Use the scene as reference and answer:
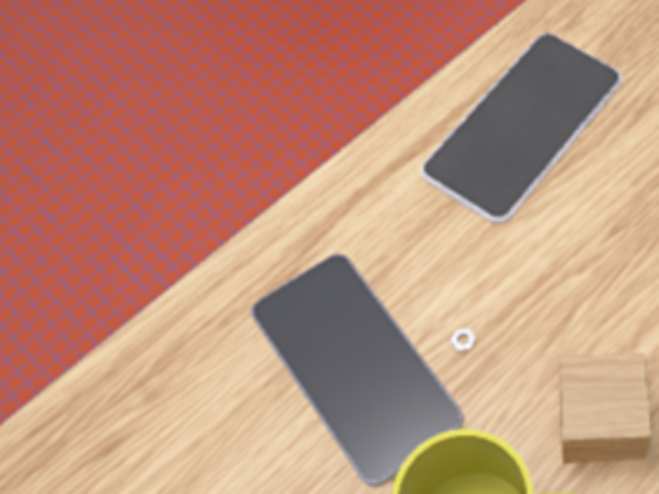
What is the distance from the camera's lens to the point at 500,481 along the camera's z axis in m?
0.57

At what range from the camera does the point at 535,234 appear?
0.64 metres

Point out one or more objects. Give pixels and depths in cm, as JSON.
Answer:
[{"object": "cube", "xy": [603, 408], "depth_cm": 53.1}]

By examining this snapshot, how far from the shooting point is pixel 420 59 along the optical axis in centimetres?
178.4

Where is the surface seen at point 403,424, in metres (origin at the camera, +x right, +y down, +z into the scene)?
(0.043, 0.106, 0.595)

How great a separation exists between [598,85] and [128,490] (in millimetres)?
399

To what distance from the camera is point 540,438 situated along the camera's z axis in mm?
581

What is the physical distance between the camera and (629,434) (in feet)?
1.71

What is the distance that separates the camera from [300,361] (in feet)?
2.06

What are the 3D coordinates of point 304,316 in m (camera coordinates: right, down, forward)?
(-0.014, 0.044, 0.642)

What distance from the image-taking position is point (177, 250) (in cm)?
169.5

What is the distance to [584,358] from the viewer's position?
0.55 meters
